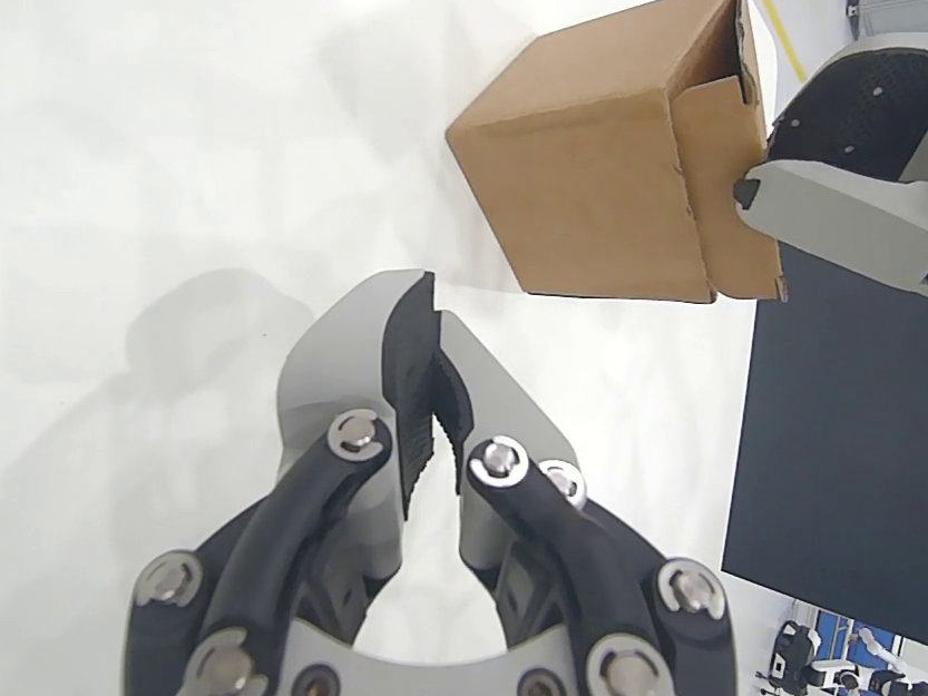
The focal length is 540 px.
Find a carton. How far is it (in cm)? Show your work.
Location: (592, 173)
Endpoints: (463, 174), (764, 136)
Size in pixels = √((764 - 463)² + (174 - 136)²) = 303 px
True size ≈ 9.5 cm
Depth = focal length · true size / size in pixels = 540 · 9.5 / 303 = 16.9 cm
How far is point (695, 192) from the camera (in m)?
0.158
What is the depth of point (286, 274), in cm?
15.2
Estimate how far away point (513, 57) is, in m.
0.218
